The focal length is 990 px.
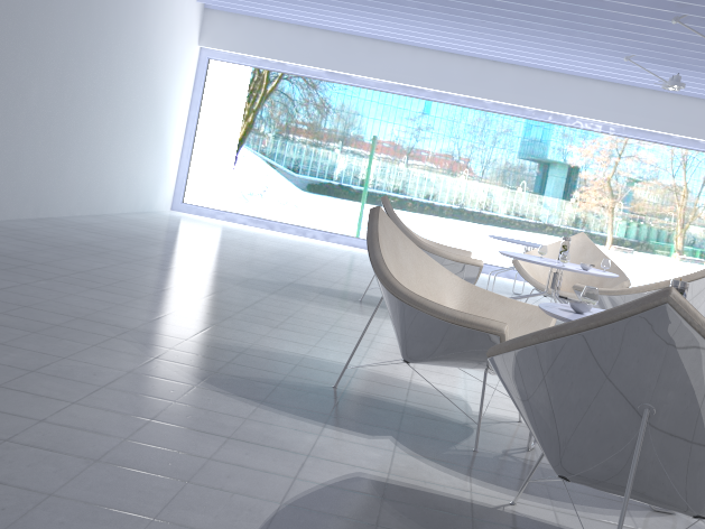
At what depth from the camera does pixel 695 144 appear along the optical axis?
11.4 m

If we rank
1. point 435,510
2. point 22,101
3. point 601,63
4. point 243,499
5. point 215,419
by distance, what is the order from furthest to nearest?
point 601,63
point 22,101
point 215,419
point 435,510
point 243,499

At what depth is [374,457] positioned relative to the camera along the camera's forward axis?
315 centimetres

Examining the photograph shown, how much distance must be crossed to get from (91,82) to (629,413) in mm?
7367

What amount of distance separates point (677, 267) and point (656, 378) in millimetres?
11484

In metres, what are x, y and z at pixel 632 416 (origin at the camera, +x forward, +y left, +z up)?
(2.31, -0.65, -0.35)

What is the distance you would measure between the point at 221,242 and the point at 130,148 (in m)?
1.73

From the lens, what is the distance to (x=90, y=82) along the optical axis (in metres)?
8.74

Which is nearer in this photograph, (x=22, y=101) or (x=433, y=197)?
(x=22, y=101)

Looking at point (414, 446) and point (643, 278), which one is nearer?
point (414, 446)

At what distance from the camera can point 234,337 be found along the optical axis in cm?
469

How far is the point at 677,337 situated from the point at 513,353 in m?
0.44

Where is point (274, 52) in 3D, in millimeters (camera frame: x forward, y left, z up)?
(11697, 927, 2512)

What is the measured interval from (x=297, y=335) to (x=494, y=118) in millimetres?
8756

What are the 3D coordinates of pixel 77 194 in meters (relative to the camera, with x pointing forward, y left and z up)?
(9.01, 2.49, 0.64)

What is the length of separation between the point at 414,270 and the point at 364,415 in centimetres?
68

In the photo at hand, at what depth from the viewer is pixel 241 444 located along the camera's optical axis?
3013 millimetres

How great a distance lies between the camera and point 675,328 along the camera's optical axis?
7.04 ft

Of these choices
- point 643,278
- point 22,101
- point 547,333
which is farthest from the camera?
point 643,278

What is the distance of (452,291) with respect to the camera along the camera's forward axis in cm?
418

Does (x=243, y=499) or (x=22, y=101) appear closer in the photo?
(x=243, y=499)

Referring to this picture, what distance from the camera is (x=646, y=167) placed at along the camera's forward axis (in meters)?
13.1

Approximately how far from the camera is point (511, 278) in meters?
11.7
